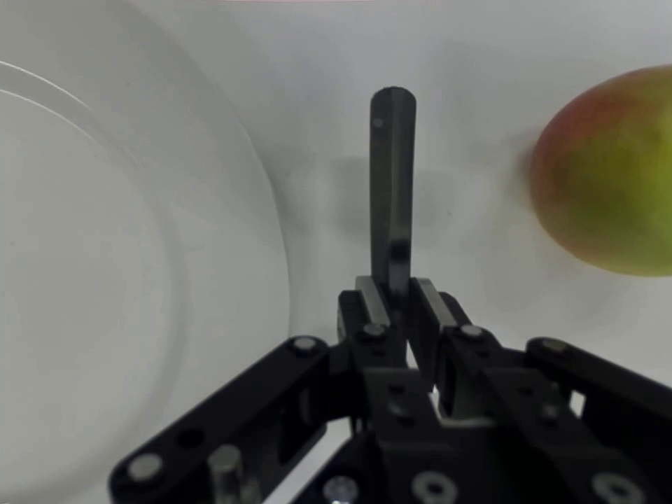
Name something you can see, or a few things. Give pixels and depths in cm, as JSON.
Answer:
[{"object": "red-green apple", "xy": [637, 175], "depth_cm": 14.8}, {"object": "fork", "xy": [393, 167], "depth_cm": 16.1}, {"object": "white plate", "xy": [234, 230], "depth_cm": 17.6}]

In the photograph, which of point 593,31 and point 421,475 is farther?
point 593,31

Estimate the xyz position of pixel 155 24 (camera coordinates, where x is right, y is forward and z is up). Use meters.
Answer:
(-0.064, 0.166, 0.081)

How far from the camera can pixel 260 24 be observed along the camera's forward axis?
7.41 inches

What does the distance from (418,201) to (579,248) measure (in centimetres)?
6.2

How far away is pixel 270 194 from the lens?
171 mm

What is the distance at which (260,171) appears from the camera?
170 millimetres

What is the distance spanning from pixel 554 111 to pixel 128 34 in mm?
171

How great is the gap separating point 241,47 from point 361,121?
56 millimetres

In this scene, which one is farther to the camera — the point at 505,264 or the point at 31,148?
the point at 505,264

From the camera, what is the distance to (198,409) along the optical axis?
94mm

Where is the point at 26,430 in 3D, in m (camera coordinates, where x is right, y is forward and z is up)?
(-0.126, 0.186, -0.073)

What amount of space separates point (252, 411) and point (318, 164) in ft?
0.410

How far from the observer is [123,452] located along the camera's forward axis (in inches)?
7.49

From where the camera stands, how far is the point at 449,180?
0.205 metres

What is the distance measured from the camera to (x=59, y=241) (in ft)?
0.590

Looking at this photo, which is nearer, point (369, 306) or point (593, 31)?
point (369, 306)

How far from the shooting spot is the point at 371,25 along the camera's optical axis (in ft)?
0.636
